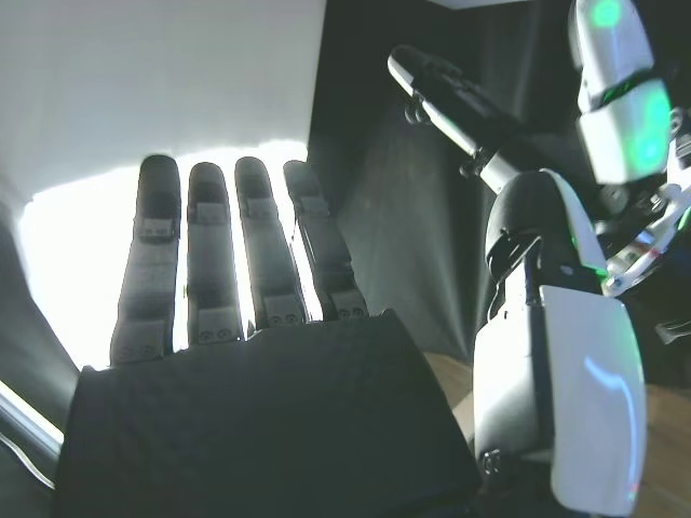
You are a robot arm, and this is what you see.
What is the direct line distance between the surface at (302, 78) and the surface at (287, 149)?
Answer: 155 millimeters
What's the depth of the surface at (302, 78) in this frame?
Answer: 746 millimeters
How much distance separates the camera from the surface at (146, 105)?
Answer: 553 millimeters
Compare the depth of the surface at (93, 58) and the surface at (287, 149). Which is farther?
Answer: the surface at (287, 149)
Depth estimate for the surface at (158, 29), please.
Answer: 515 millimeters
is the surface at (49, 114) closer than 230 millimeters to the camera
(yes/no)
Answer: no
